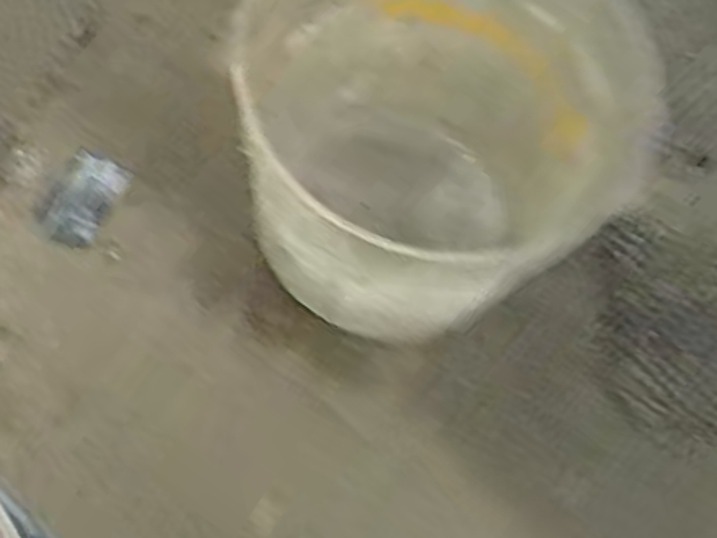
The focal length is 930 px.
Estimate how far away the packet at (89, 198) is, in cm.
98.2
